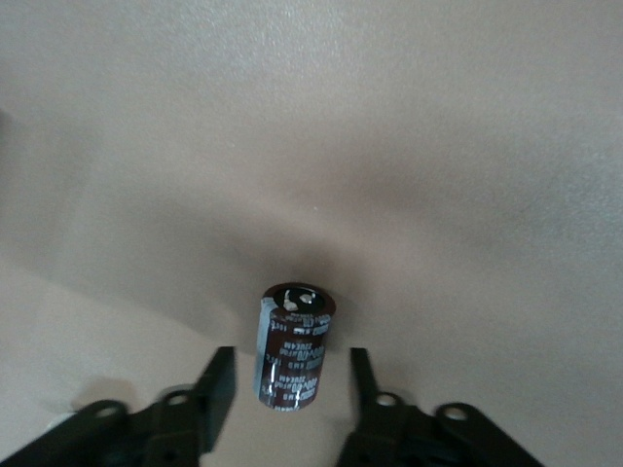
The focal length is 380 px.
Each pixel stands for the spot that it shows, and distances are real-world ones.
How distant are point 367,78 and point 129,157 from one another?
0.339 ft

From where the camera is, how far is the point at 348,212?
0.15 m

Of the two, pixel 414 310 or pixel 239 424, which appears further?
pixel 239 424

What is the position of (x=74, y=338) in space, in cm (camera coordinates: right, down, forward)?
(-12.8, 5.4, 19.9)

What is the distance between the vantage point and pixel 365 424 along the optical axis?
0.10m

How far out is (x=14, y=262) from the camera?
0.19 metres

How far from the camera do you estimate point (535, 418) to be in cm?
17.2

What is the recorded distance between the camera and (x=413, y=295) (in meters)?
0.16

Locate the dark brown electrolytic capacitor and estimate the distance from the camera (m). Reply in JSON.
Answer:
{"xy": [294, 345], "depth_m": 0.144}

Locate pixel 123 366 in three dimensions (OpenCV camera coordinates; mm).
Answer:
(-103, 69, 201)

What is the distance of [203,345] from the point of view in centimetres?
18.7

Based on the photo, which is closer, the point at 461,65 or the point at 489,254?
the point at 461,65

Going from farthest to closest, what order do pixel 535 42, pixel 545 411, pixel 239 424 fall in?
pixel 239 424 → pixel 545 411 → pixel 535 42

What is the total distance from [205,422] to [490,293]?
11.9 centimetres

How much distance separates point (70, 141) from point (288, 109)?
98 mm

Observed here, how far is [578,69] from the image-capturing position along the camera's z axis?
0.408 feet

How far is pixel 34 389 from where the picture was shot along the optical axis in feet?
0.71

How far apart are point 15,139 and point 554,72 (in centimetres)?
21.7
